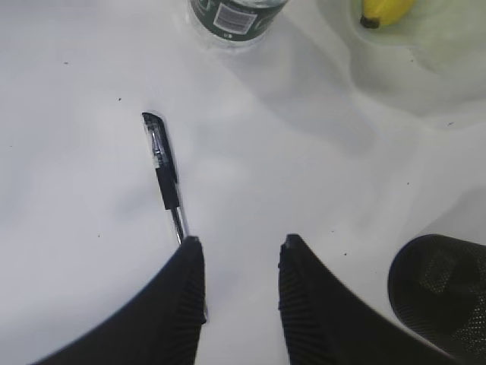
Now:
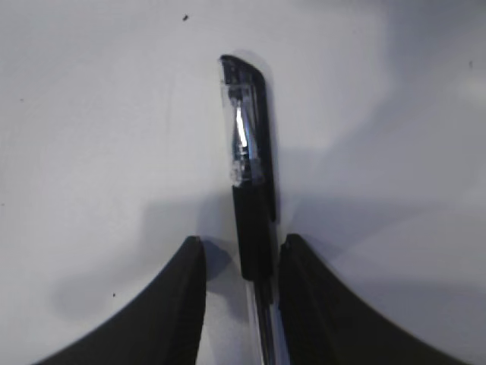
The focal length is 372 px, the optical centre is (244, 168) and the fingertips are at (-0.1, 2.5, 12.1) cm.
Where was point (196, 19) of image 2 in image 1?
[124, 99]
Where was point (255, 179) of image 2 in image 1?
[165, 163]
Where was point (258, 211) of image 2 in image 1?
[169, 176]
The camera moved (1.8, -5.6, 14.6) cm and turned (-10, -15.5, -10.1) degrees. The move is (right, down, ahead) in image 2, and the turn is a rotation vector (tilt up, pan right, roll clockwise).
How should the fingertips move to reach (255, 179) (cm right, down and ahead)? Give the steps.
In image 1: (165, 163)
Lens distortion: small
Corrected for the turn = (165, 163) rotated by (10, 15.5, 10.1) degrees = (274, 93)
Parallax in y = 93 − 179 = -86 px
Pixels from centre = 93 − 168 = -75 px
Depth = (focal length × move down − pixels from centre × move ahead) / parallax = (372 × (-5.6) − (-75) × 14.6) / (-86) = (-2083.2 − (-1095)) / (-86) = -988.2 / (-86) = 11.5 cm
Right of the camera = (x − centre x) × depth / focal length = (255 − 244) × 11.5 / 372 = 0.3 cm
Down from the camera = (y − centre y) × depth / focal length = (179 − 168) × 11.5 / 372 = 0.3 cm
From the fingertips = (right, down, depth) − fingertips = (0.3, 0.3, 11.5) − (-0.1, 2.5, 12.1) = (0.4, -2.2, -0.6) cm
Would closing now pinch that exact spot? no
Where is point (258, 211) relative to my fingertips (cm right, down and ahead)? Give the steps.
In image 1: (169, 176)
Lens distortion: small
Corrected for the turn = (169, 176) rotated by (10, 15.5, 10.1) degrees = (276, 107)
Parallax in y = 107 − 211 = -104 px
Pixels from centre = 107 − 168 = -61 px
Depth = (focal length × move down − pixels from centre × move ahead) / parallax = (372 × (-5.6) − (-61) × 14.6) / (-104) = (-2083.2 − (-890.6)) / (-104) = -1192.6 / (-104) = 11.5 cm
Right of the camera = (x − centre x) × depth / focal length = (258 − 244) × 11.5 / 372 = 0.4 cm
Down from the camera = (y − centre y) × depth / focal length = (211 − 168) × 11.5 / 372 = 1.3 cm
From the fingertips = (right, down, depth) − fingertips = (0.4, 1.3, 11.5) − (-0.1, 2.5, 12.1) = (0.5, -1.2, -0.6) cm
Would closing now pinch that exact spot? maybe
